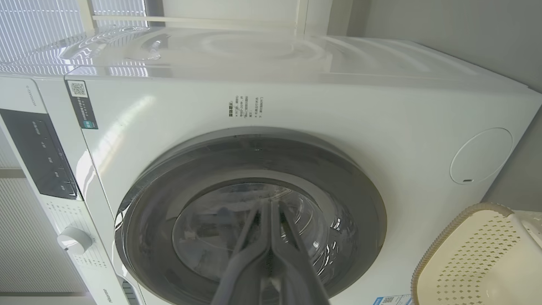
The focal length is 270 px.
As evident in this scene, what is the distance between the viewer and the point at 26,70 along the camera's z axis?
13.27 inches

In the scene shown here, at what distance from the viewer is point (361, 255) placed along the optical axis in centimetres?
47.3

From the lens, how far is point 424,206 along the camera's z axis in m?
0.482

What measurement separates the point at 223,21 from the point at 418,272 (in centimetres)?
98.0

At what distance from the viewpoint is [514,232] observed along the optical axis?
406mm

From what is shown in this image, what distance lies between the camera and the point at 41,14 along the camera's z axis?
876mm

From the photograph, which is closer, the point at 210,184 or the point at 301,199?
the point at 210,184

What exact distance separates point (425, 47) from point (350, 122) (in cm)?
41.7

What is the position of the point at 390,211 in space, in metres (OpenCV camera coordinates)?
(0.212, 0.105, 0.483)

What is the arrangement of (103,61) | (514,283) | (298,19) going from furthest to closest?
(298,19), (514,283), (103,61)

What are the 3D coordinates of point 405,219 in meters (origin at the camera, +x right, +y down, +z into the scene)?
(0.245, 0.123, 0.496)

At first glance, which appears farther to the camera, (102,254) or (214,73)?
(102,254)

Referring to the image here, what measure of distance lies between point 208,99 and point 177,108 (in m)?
0.044

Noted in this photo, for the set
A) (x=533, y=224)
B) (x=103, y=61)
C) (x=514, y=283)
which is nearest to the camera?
(x=533, y=224)

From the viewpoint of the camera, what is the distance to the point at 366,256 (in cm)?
47.6

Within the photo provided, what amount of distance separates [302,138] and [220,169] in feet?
0.387

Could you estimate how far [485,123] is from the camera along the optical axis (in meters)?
0.401

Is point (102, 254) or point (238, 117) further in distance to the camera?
point (102, 254)

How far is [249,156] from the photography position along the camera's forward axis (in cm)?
36.0

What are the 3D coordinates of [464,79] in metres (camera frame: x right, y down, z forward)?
(0.295, -0.111, 0.422)

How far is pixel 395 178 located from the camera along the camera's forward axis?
0.443m

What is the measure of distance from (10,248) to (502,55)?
7.813 feet

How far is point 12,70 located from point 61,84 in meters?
0.076
